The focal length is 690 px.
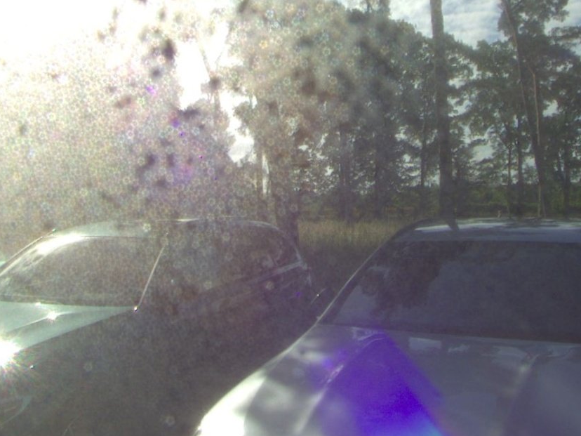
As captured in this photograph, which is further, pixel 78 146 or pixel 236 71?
pixel 78 146

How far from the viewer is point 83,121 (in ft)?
77.8

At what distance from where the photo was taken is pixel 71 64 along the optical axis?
27.7ft

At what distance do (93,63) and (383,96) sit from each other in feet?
17.8

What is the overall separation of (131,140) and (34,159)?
398 centimetres

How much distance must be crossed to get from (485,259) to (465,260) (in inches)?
4.0

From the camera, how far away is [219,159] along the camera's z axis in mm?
9660

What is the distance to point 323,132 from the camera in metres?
13.3

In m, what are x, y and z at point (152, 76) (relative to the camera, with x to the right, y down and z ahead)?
(-4.72, -4.58, 23.06)

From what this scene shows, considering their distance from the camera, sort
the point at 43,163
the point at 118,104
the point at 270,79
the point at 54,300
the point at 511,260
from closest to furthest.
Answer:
the point at 511,260
the point at 54,300
the point at 270,79
the point at 118,104
the point at 43,163

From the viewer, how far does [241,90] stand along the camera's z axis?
371 inches

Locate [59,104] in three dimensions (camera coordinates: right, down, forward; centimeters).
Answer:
(-384, -181, 1117)

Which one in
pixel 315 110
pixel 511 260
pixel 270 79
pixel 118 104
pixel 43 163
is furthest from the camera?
pixel 43 163

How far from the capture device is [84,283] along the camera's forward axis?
18.3 ft

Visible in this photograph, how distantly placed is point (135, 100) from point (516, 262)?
2045 centimetres

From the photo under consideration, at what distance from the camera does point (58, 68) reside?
8.55m

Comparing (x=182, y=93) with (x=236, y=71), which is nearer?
(x=236, y=71)

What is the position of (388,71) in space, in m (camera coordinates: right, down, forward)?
(1.70, -2.49, 12.36)

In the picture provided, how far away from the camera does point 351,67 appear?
37.7ft

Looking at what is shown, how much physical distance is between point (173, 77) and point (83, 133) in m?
3.71

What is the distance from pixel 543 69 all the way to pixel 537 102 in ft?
20.8

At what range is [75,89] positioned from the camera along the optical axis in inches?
337

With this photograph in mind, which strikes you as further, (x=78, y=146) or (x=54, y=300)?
(x=78, y=146)
